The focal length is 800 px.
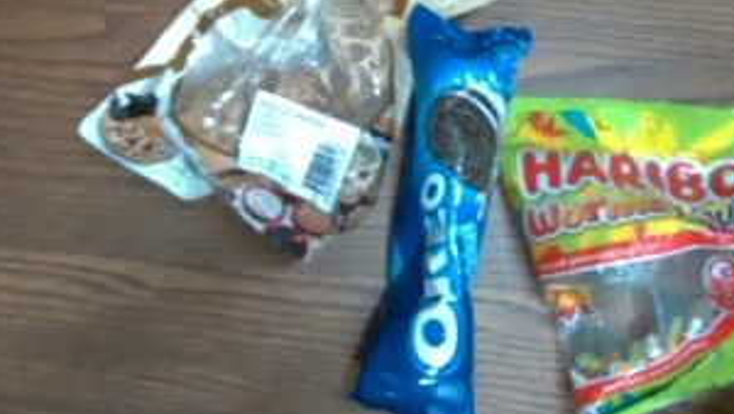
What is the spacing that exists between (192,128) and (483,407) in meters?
0.196

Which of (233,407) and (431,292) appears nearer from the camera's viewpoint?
(431,292)

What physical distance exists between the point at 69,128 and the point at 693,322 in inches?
12.47

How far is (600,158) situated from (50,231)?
10.83 inches

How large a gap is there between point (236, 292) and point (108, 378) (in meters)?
0.076

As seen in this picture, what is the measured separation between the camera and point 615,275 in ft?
1.221

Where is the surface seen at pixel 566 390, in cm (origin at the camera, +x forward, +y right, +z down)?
(39.7, 9.9, 9.1)

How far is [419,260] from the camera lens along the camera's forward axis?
0.365m

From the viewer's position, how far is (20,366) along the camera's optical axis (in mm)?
392

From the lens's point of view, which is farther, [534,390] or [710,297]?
[534,390]

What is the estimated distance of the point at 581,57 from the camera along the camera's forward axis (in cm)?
40.7

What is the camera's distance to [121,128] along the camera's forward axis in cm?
38.1

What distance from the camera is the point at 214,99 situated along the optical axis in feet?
1.177

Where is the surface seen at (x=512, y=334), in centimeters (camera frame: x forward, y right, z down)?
(39.8, 7.2, 6.3)

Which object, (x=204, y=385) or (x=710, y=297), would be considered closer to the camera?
(x=710, y=297)

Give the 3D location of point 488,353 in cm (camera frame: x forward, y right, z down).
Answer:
(39.7, 6.0, 7.3)

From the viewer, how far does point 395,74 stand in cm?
37.4

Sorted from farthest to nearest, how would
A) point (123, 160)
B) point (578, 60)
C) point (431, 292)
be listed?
point (578, 60) > point (123, 160) > point (431, 292)

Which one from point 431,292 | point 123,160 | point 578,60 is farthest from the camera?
point 578,60

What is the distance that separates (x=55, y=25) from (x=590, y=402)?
12.93 inches

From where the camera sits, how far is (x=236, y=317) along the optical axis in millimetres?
395

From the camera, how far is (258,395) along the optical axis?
393 mm

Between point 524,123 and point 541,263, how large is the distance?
6.9 centimetres
